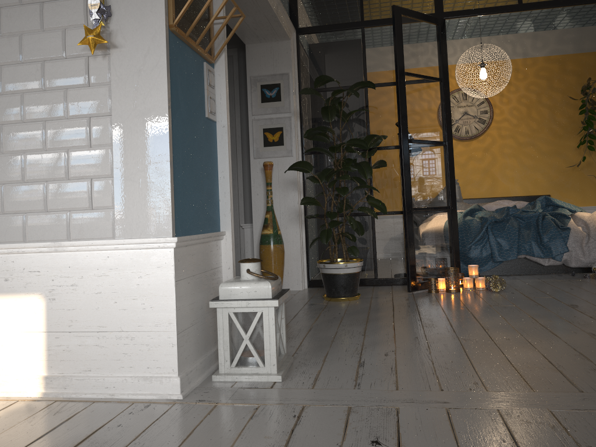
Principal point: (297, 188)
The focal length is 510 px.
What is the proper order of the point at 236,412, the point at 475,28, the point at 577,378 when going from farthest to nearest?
the point at 475,28 → the point at 577,378 → the point at 236,412

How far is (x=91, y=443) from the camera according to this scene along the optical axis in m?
1.55

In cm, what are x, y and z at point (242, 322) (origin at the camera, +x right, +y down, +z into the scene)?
(-23, 55, 212)

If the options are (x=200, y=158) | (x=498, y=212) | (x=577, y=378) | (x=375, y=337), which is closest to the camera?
(x=577, y=378)

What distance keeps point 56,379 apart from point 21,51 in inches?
51.2

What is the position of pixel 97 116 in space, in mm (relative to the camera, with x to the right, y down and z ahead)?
(-779, -281, 2001)

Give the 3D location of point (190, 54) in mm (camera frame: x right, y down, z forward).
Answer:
(-465, -580, 2229)

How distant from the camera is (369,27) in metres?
4.65

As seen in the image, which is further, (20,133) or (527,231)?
(527,231)

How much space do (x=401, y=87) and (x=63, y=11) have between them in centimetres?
275

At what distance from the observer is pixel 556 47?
271 inches

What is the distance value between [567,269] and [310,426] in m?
3.98

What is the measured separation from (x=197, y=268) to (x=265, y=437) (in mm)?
829

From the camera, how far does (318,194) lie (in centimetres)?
407

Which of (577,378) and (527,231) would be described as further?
(527,231)

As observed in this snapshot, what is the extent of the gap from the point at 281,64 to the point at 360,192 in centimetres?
135

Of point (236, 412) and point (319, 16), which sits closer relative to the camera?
point (236, 412)

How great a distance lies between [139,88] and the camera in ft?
6.46

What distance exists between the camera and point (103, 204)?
6.48ft

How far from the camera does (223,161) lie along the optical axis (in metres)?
2.51

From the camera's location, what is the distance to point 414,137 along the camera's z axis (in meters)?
4.21

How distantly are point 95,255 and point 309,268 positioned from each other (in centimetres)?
284

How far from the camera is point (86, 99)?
2.00 m
